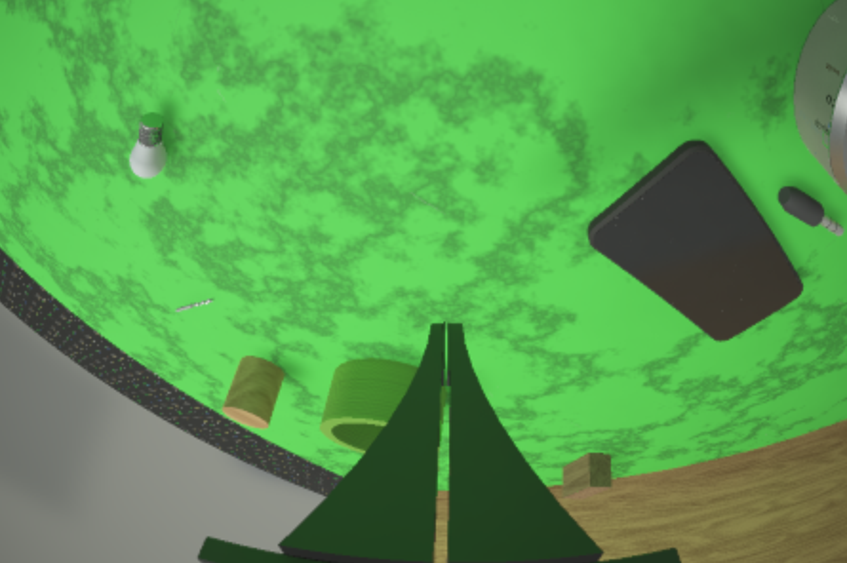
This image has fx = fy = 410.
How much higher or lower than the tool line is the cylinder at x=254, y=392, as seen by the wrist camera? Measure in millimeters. down by 136 mm
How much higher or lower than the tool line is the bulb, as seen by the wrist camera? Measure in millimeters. up by 66 mm
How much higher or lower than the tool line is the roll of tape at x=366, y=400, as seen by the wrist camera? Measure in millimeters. down by 116 mm
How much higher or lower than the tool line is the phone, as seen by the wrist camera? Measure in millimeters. up by 21 mm
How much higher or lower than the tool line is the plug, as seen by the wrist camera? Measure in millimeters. up by 49 mm
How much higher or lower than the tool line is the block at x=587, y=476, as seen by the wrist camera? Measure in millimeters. down by 295 mm
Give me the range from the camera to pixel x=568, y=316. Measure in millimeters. approximately 230 mm
